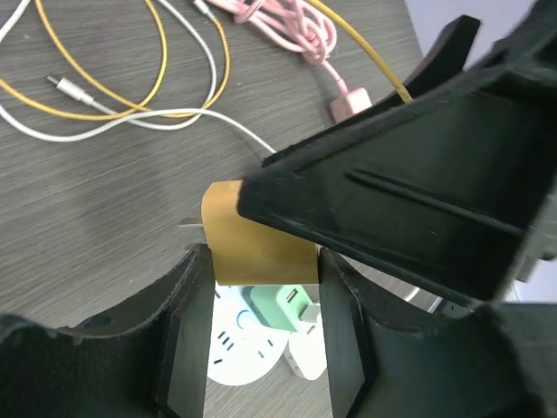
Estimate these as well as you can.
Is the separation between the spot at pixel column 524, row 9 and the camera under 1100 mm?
Yes

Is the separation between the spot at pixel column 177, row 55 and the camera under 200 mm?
No

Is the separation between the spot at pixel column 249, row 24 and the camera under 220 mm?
No

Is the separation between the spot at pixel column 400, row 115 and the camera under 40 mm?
No

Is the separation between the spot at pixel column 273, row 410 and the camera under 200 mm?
No

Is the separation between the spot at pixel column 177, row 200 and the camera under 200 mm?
No

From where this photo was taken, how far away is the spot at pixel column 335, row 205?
Roughly 106 mm

